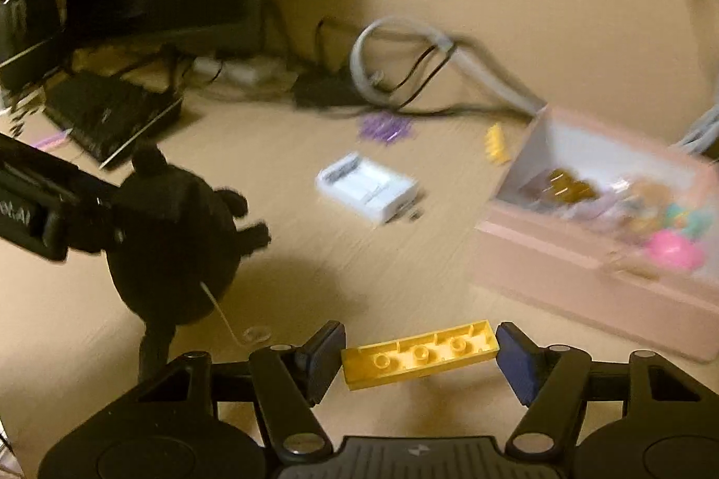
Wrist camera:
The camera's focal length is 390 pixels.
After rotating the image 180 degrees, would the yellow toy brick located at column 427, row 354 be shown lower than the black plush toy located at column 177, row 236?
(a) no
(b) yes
a

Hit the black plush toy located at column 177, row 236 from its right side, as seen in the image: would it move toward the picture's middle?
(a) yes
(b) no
b

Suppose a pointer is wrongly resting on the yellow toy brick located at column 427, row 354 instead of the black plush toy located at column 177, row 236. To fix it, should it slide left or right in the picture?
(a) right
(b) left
b

